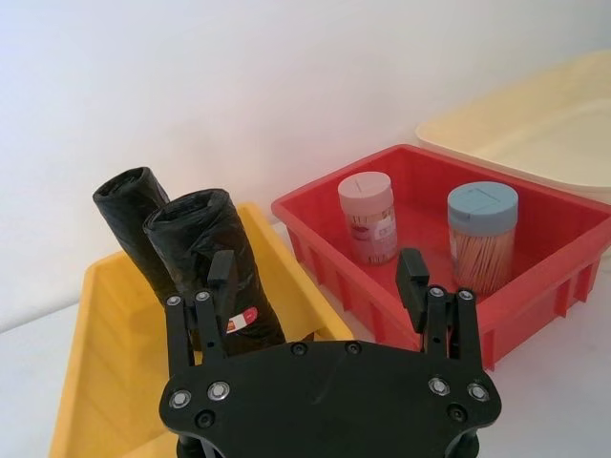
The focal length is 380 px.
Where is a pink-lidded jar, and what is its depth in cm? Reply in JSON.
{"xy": [366, 193], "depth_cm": 34.9}
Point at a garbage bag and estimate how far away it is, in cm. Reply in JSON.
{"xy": [198, 224], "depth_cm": 19.3}
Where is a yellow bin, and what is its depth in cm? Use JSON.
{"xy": [117, 366], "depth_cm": 32.5}
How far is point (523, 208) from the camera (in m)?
0.318
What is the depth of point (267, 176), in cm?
45.7
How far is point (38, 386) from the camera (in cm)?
36.8
